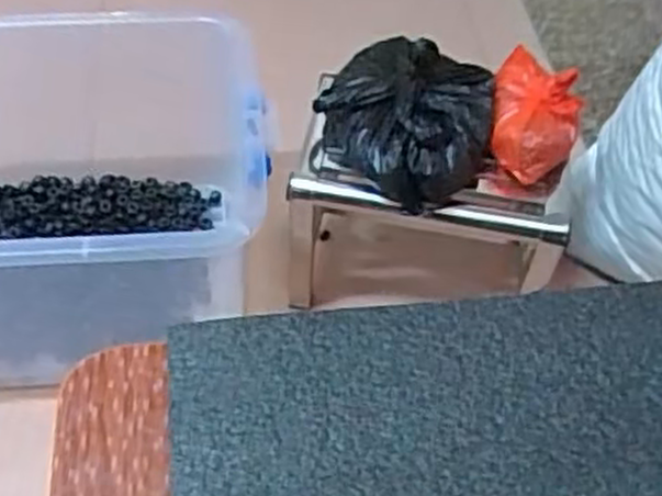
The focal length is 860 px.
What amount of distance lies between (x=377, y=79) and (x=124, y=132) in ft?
1.303

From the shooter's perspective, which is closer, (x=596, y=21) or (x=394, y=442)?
(x=394, y=442)

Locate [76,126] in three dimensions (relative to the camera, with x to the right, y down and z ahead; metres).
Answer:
(-0.341, -0.163, 1.144)

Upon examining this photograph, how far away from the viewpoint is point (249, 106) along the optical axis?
888 millimetres

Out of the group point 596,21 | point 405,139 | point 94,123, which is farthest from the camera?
point 596,21

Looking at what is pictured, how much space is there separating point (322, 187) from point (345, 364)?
548mm

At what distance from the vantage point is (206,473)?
0.333m

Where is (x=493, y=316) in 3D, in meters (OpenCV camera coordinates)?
(0.073, 0.031, 0.387)

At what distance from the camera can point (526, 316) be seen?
38.8cm

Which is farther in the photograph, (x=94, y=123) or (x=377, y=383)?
(x=94, y=123)

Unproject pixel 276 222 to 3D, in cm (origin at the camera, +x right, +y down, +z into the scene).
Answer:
(-7.1, -3.3, 110.0)

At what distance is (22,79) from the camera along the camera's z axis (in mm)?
1086

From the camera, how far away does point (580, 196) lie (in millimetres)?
1099

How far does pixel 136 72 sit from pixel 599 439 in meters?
0.831

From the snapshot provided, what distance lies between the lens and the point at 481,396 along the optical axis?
0.361 metres

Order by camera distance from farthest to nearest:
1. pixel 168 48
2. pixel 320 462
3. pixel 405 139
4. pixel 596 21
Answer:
1. pixel 596 21
2. pixel 168 48
3. pixel 405 139
4. pixel 320 462

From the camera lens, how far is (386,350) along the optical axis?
0.371 m

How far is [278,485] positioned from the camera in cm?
33.0

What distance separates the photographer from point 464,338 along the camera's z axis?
1.238 feet

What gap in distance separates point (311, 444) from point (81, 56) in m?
0.815

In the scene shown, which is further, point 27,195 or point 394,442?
point 27,195

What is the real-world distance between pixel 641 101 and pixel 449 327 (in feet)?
2.151

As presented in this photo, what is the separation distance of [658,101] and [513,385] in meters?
0.621
